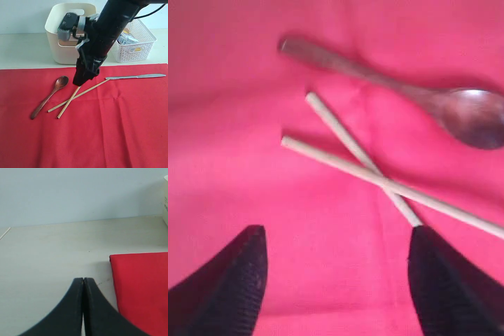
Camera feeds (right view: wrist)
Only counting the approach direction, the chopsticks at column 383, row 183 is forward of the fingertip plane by 11.3 centimetres.
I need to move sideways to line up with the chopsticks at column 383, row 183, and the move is 3.2 centimetres right.
